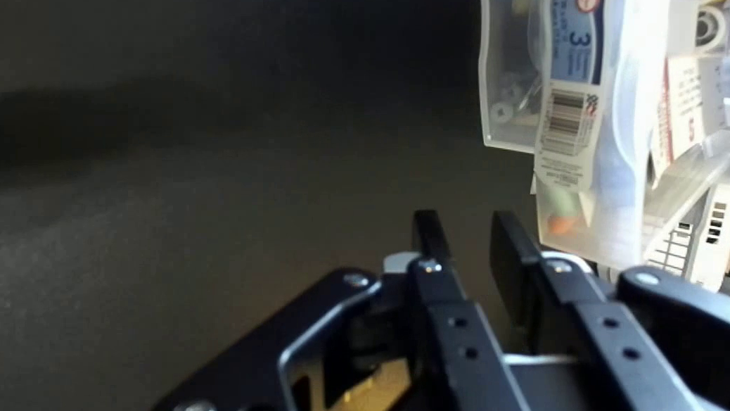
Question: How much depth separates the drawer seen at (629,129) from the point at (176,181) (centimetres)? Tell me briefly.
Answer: I'd say 4.1 cm.

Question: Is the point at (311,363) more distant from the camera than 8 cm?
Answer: yes

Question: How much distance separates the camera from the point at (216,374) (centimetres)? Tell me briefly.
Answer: 9.2 cm or so.

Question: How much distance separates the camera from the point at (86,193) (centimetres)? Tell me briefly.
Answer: Estimated at 19.7 cm.

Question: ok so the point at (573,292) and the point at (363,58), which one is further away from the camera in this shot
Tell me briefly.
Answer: The point at (363,58), it's more distant.

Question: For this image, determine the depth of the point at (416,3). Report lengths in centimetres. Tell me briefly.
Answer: The depth is 30.7 cm.

